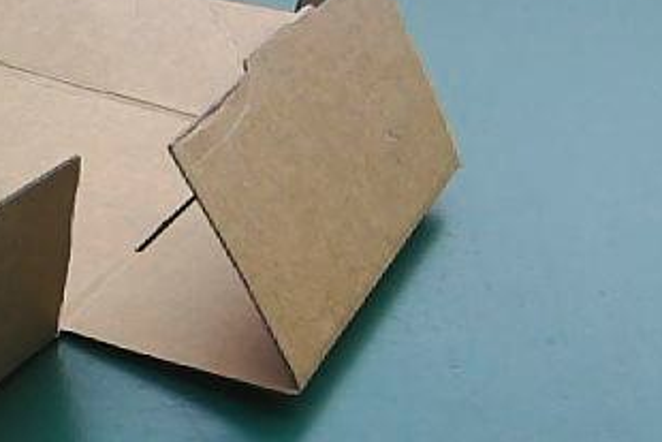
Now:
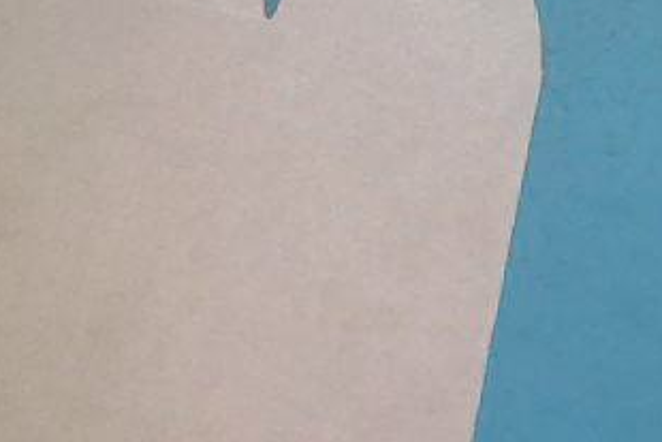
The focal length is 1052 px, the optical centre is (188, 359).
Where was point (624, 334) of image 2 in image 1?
out of view
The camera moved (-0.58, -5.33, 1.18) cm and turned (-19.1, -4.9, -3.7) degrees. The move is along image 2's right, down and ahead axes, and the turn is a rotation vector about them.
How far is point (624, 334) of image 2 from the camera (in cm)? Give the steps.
Match in image 1: out of view, so can't triangulate
Depth ≈ 32.7 cm
